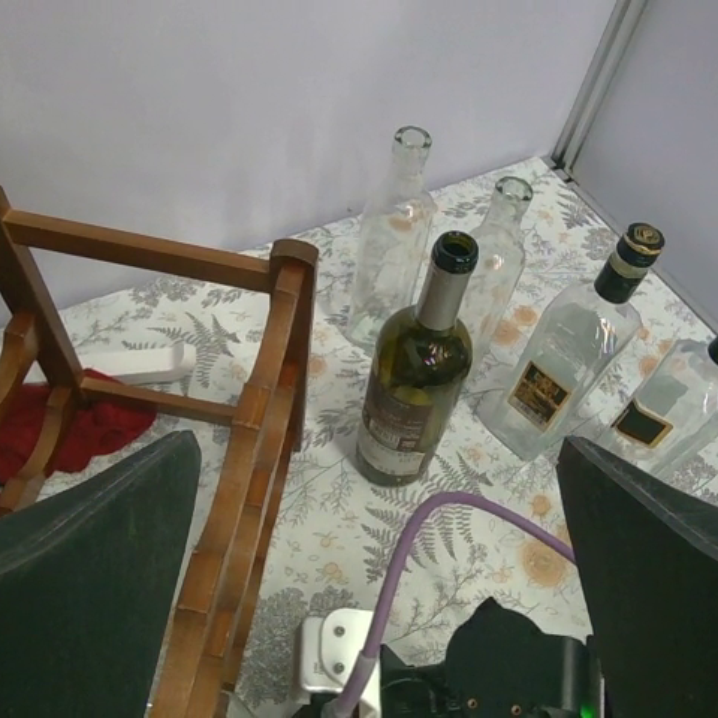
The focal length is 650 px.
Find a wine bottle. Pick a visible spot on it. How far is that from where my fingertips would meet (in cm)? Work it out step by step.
Where the fingertips would meet: pixel (381, 447), depth ~ 14.9 cm
Wine bottle: pixel (421, 365), depth ~ 46.0 cm
Forward = object depth - fingertip depth = 46.0 - 14.9 = 31.1 cm
Right of the fingertips ~ 2.4 cm
Down from the fingertips ~ -1.9 cm
Distance = sqrt(forward**2 + right**2 + down**2) = sqrt(31.1**2 + 2.4**2 + (-1.9)**2) = 31.3 cm
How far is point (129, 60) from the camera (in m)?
0.52
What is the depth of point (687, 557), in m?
0.09
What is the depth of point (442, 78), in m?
0.72
